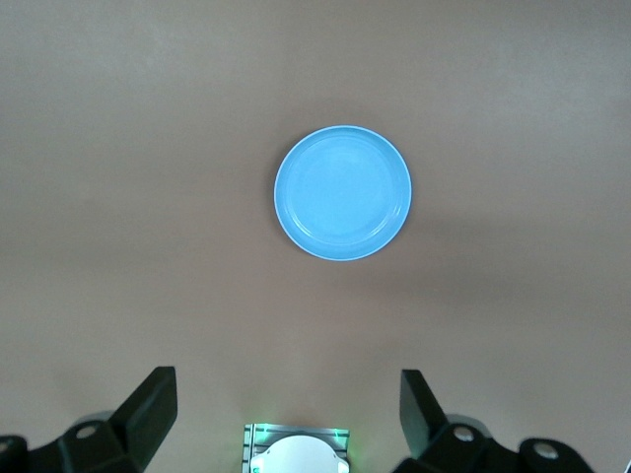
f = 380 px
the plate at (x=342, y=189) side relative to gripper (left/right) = Right
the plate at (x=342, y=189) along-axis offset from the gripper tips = 42 cm
